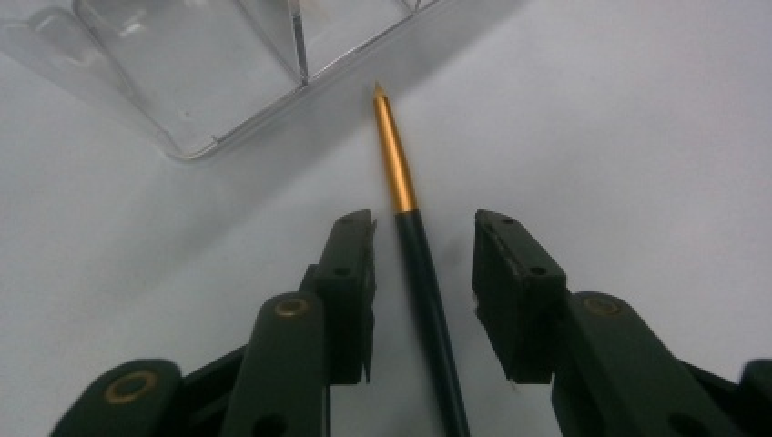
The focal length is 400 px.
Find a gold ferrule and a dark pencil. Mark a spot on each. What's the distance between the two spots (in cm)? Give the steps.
Gold ferrule: pixel (397, 170), depth ~ 11.6 cm
Dark pencil: pixel (416, 255), depth ~ 11.5 cm
Gap across the image ~ 2.5 cm
Depth gap = 11.6 - 11.5 = 0.1 cm
Straight-line distance = sqrt(gap across the image**2 + depth gap**2) = sqrt(2.5**2 + 0.1**2) = 2.5 cm
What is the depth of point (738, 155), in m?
0.140
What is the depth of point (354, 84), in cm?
12.1
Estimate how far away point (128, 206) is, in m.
0.108
